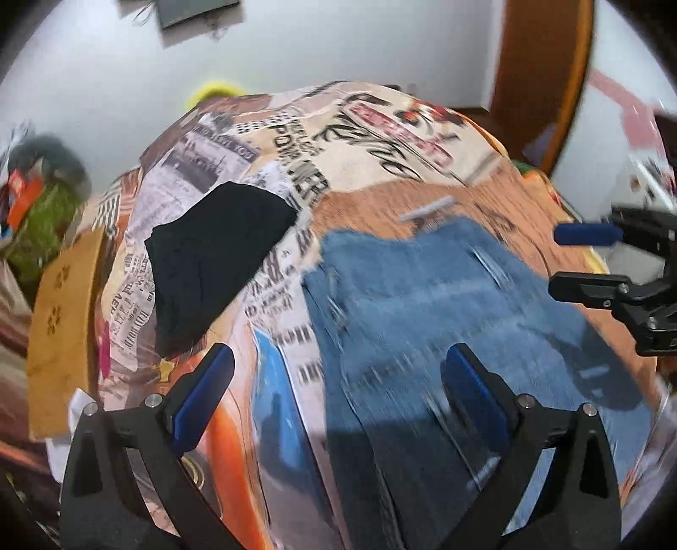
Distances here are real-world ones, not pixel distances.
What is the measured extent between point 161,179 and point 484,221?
2.024ft

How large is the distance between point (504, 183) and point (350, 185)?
0.293 m

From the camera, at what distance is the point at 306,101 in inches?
21.04

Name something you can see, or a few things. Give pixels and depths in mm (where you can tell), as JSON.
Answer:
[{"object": "wooden door", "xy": [541, 71]}, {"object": "wooden board", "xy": [63, 321]}, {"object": "printed bedspread", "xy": [363, 143], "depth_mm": 385}, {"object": "folded black garment", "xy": [211, 258], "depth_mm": 333}]

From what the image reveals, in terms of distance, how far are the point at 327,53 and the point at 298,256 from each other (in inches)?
56.63

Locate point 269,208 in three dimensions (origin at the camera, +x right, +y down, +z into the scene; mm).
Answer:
(-92, -87, 330)

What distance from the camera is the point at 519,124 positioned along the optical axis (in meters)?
1.429

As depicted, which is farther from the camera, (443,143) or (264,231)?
(443,143)

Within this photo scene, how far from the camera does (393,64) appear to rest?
124.5 cm

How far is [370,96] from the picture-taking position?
489mm

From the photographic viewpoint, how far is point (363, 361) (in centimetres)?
13.9

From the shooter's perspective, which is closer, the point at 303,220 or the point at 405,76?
the point at 303,220

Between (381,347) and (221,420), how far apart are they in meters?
0.186

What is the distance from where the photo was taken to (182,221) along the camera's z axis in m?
0.398

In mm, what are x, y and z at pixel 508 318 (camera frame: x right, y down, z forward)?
(119, 32, 152)

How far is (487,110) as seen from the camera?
1.719 metres

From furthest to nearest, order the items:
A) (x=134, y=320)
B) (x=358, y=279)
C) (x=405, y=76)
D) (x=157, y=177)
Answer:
(x=405, y=76) > (x=157, y=177) > (x=134, y=320) > (x=358, y=279)

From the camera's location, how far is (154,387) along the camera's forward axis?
240 mm
